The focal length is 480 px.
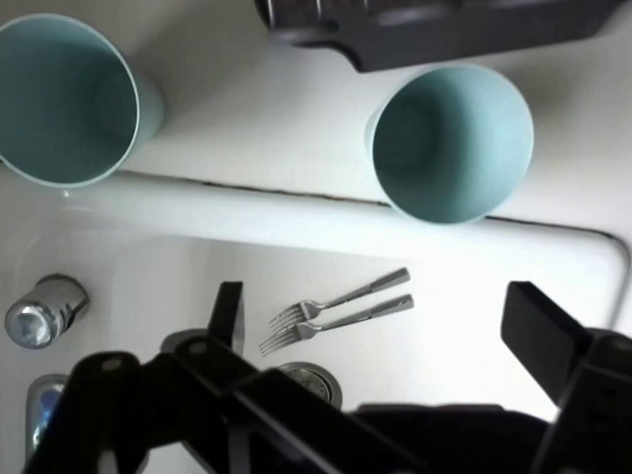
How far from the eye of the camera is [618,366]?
0.108m

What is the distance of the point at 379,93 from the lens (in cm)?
37.8

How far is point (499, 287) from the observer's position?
0.423 m

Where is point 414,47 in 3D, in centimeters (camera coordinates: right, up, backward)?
(7.0, 13.6, -35.4)

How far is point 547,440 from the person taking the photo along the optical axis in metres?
0.079

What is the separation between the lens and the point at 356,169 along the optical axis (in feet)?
1.288

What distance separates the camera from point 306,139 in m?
0.384

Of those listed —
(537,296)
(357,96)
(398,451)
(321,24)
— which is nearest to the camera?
(398,451)

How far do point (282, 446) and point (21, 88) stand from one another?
0.286m

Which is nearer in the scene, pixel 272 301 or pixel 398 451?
pixel 398 451

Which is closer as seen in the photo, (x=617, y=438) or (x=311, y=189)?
(x=617, y=438)

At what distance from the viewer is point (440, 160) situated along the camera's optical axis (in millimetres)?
372

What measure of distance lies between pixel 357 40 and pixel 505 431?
0.304 m

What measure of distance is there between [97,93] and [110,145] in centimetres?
4.5

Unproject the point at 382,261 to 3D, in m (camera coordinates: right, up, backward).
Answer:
(0.055, -0.020, -0.413)

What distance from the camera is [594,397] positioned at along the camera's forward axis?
0.093m

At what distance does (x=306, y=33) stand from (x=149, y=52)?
124 millimetres

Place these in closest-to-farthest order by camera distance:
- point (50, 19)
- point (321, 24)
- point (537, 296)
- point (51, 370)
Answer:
point (537, 296), point (50, 19), point (321, 24), point (51, 370)

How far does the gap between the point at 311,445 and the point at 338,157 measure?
327 mm

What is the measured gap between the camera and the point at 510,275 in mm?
419

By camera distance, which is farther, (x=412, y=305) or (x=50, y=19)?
(x=412, y=305)

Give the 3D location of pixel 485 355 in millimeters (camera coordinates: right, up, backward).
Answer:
(150, -105, -440)

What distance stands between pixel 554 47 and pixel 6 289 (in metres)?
0.482
